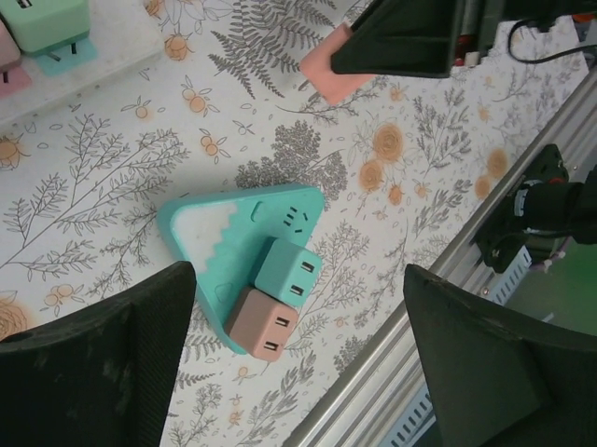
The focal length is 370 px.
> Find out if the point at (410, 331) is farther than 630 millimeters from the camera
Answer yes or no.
no
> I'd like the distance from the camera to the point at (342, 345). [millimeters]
375 millimeters
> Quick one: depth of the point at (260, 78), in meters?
0.314 meters
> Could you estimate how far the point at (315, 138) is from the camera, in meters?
0.343 meters
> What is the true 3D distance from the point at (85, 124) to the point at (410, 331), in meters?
0.379 meters
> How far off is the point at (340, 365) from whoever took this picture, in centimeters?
37.6 centimeters
